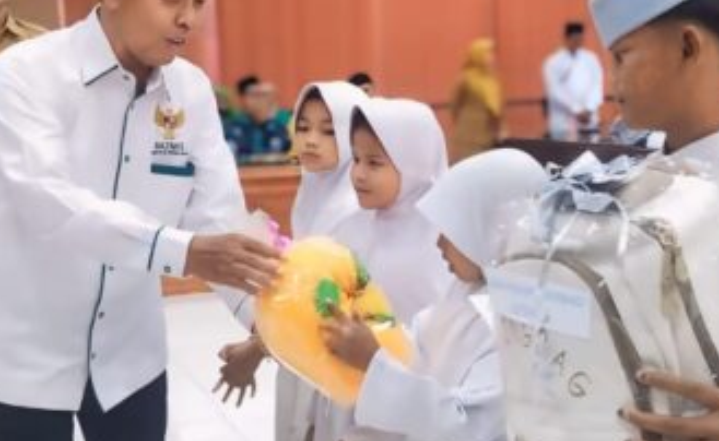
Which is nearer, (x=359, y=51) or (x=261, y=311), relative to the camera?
(x=261, y=311)

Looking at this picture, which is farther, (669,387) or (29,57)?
(29,57)

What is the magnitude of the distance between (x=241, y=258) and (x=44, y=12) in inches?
234

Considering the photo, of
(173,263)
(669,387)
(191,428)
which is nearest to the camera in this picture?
(669,387)

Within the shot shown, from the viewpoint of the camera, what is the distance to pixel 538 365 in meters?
0.86

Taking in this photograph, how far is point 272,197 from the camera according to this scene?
683cm

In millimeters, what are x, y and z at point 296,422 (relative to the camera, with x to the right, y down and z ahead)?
(-150, 478, 2352)

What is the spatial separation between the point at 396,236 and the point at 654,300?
1446mm

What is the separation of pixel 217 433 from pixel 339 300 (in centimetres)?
236

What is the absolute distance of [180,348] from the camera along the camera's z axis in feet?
16.9

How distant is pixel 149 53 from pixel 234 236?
377mm

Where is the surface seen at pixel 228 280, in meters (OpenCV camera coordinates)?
(-0.22, 0.10, 1.65)

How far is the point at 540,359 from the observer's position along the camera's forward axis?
2.80 ft

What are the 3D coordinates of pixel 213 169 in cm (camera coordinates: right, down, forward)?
(-29, -10, 197)

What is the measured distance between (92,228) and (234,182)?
44 centimetres

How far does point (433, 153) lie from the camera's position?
218 cm

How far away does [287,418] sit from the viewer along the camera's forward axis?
7.84 feet

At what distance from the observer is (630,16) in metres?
1.26

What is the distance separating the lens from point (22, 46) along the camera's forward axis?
177 cm

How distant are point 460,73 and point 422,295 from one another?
6.96 metres

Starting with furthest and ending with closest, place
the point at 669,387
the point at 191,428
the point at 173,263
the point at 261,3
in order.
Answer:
the point at 261,3 → the point at 191,428 → the point at 173,263 → the point at 669,387

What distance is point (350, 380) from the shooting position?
64.3 inches
